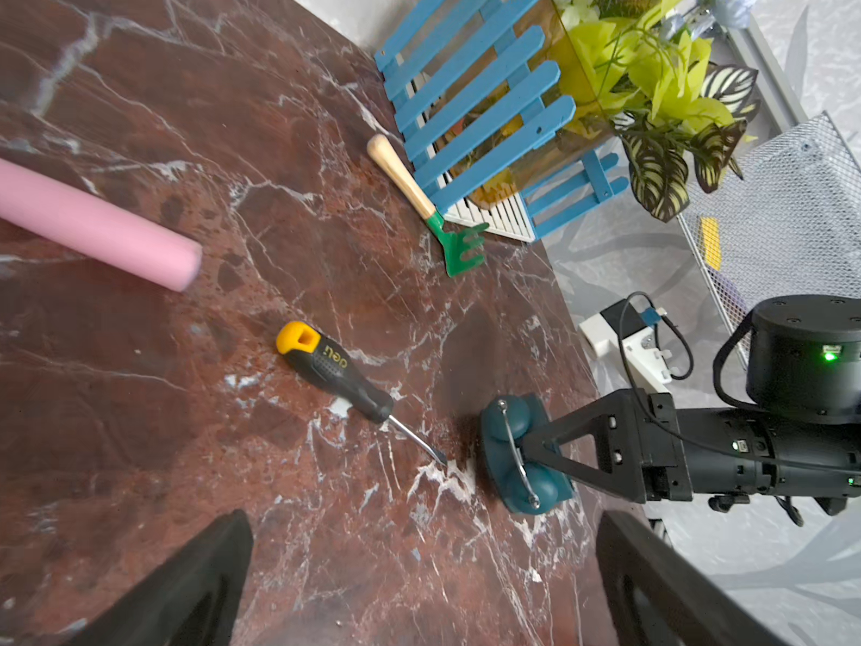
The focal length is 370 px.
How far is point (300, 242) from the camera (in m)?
0.263
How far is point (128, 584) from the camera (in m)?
0.141
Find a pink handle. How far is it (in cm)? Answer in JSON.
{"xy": [63, 213], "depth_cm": 14.9}
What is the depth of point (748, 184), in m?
0.568
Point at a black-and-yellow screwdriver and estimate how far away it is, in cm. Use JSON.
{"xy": [317, 356], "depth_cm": 21.1}
